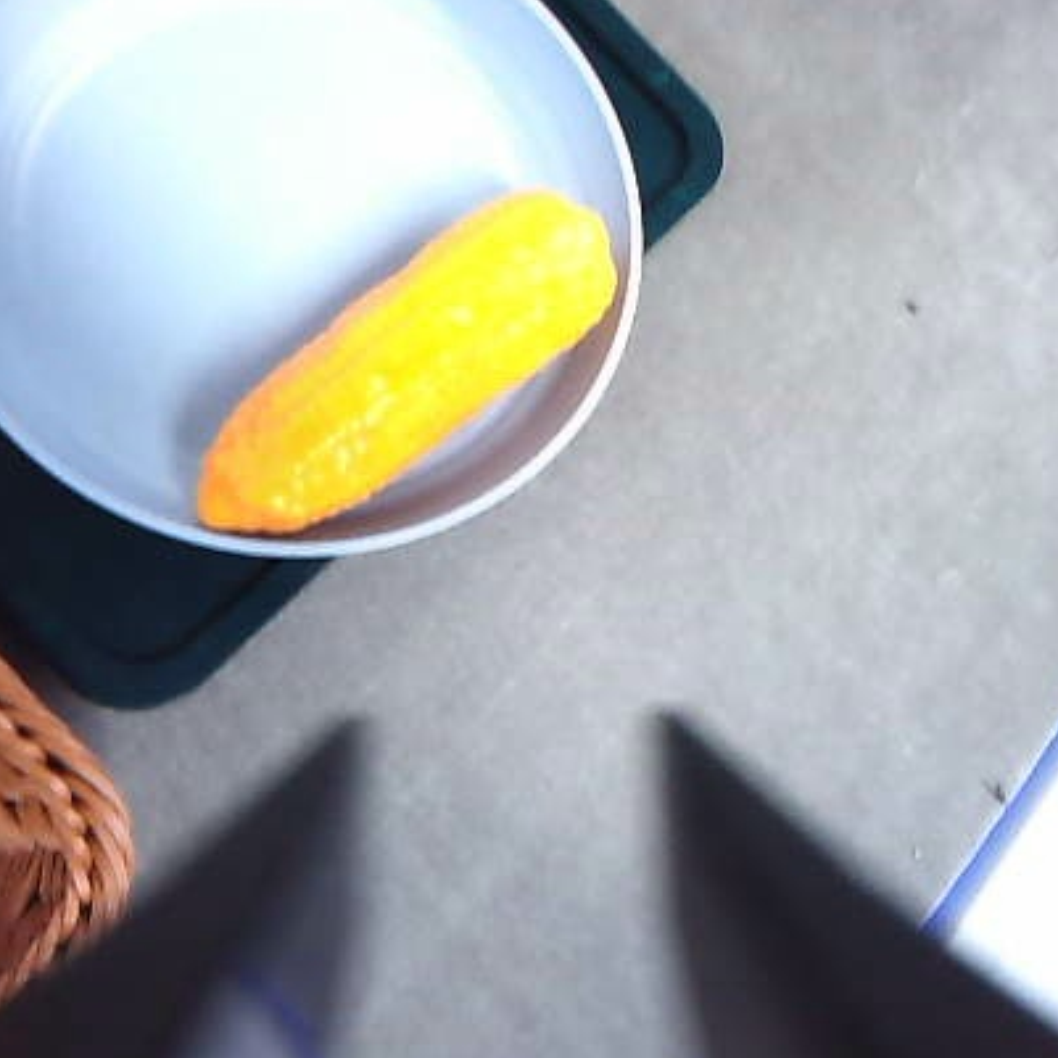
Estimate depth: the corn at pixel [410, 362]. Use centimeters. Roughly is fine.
Estimated at 32 cm.
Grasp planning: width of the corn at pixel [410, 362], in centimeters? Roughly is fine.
Close to 4 cm.
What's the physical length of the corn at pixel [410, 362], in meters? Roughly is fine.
around 0.14 m
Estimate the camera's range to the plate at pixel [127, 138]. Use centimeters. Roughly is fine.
The camera is 36 cm from the plate at pixel [127, 138].
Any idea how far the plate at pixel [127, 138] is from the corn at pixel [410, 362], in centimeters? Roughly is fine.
Approximately 12 cm.
